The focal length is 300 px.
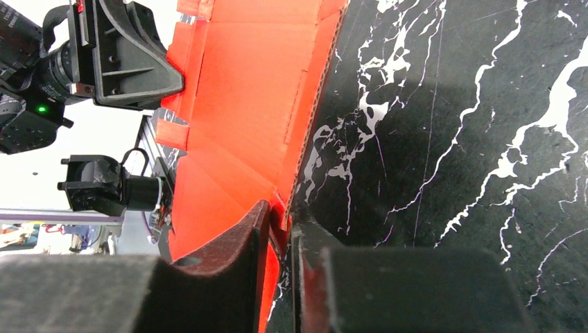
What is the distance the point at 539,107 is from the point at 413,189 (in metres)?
0.073

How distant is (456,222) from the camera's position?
0.160m

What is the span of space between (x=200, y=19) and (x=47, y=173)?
2.273 ft

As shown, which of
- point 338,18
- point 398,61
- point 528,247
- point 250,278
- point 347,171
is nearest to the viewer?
point 250,278

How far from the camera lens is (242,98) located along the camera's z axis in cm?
18.0

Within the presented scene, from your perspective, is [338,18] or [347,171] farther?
[347,171]

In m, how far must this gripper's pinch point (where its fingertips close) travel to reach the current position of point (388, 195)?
0.082

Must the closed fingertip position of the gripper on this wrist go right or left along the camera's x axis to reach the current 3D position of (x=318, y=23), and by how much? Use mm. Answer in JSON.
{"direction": "right", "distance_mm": 18}

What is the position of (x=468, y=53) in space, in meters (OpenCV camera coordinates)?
(0.098, -0.065, 0.168)

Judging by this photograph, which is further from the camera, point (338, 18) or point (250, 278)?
point (338, 18)

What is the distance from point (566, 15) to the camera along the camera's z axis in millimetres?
137

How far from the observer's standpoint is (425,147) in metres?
0.180

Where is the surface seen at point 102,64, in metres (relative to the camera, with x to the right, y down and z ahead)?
(-0.169, -0.092, 0.262)

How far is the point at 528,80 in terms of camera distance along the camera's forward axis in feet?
0.472

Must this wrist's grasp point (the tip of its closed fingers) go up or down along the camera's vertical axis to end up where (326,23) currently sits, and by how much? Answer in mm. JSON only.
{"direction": "up", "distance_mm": 77}

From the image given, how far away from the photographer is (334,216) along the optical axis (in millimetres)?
227

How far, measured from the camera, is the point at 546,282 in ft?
0.422

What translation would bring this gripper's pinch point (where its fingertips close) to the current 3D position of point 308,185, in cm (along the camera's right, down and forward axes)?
(1.9, -0.4, 10.6)

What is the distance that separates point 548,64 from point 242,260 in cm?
16.3

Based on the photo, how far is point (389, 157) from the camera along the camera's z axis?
0.649ft

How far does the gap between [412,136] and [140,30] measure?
26.0 centimetres

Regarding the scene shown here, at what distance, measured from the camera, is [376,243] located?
7.72 inches

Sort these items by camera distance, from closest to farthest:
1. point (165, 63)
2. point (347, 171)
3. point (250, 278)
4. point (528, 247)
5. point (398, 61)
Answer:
point (250, 278) → point (528, 247) → point (398, 61) → point (347, 171) → point (165, 63)

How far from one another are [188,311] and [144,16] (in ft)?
1.073

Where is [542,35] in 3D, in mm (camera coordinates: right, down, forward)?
(119, -64, 142)

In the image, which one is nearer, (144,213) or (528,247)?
(528,247)

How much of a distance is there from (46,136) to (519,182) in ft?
1.446
